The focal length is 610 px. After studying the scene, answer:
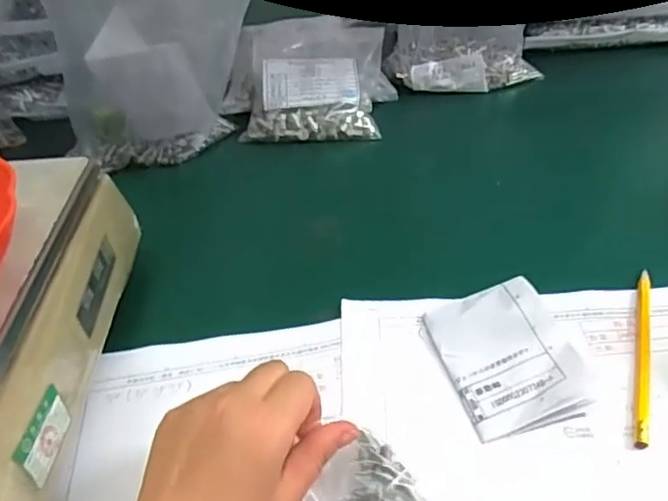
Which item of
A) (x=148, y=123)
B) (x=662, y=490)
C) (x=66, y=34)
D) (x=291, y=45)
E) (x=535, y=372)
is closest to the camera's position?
(x=662, y=490)

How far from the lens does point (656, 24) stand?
0.686 m

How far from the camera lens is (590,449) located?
349 millimetres

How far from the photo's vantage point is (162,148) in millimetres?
610

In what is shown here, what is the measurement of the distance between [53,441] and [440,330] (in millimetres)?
244

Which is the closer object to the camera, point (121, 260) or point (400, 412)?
point (400, 412)

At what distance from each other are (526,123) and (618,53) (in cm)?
13.6

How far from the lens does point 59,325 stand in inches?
13.92

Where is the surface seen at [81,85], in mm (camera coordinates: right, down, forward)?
(-221, -144, 537)

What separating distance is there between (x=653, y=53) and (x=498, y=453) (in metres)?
0.537

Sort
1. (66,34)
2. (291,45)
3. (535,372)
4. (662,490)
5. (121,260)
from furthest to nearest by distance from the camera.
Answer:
(291,45), (66,34), (121,260), (535,372), (662,490)

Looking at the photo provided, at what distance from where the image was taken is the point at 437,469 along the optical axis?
1.138ft

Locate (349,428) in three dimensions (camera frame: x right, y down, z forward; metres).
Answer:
(0.008, 0.093, 0.321)

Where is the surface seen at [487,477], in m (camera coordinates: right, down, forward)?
(0.086, 0.127, 0.343)

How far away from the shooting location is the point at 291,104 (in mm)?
617

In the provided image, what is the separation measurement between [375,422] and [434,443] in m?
0.037

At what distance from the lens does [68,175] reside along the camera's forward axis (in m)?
0.408

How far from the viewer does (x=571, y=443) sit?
352mm

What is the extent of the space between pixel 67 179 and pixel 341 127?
28.6 centimetres

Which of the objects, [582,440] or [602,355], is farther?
[602,355]

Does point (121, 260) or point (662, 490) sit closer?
point (662, 490)

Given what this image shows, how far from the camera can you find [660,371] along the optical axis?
381 mm

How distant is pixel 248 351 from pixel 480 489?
0.175m
